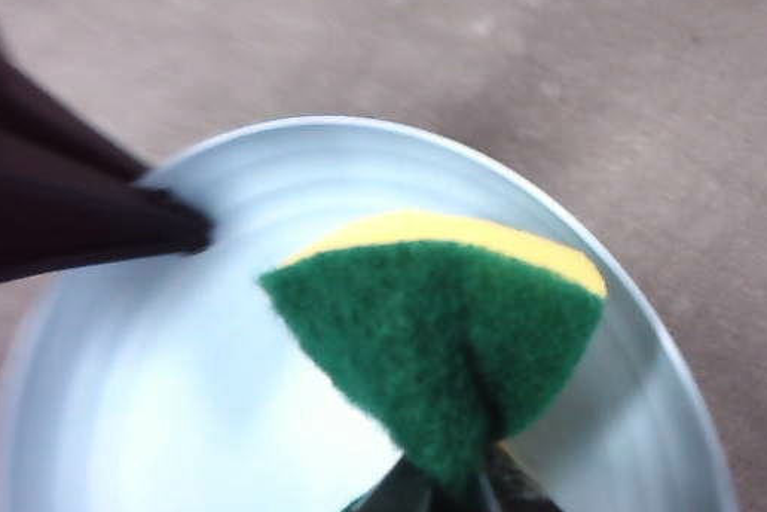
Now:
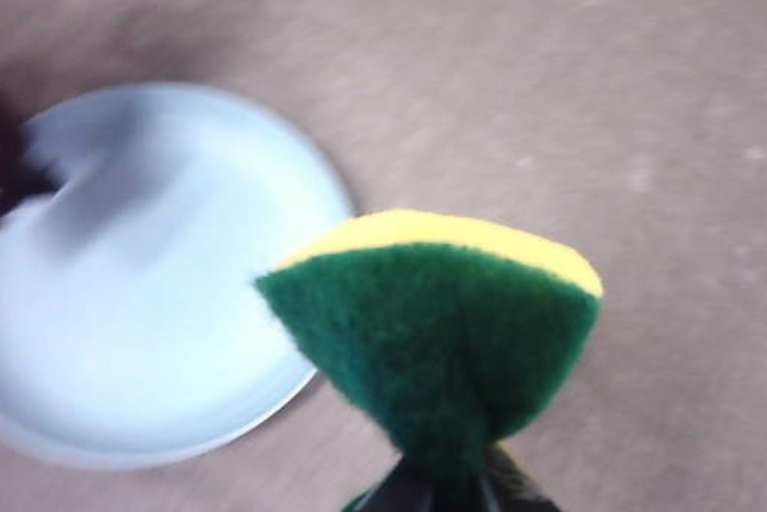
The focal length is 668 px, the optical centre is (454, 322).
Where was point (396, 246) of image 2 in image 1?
moved
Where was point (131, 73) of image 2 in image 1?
hidden
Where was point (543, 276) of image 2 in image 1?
moved
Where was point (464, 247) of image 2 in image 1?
moved
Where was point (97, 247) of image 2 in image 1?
hidden
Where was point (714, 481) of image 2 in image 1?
out of view
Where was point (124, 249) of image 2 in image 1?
hidden
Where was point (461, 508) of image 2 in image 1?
on the gripper
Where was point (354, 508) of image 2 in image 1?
on the gripper
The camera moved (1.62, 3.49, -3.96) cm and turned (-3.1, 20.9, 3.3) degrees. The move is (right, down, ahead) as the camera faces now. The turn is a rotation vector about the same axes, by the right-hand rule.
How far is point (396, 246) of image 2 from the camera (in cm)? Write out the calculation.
Match in image 1: it moved, so can't triangulate
Depth by eye ≈ 9.7 cm
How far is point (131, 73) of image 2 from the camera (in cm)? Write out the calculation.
Match in image 1: hidden, so can't triangulate
Depth by eye ≈ 38.6 cm
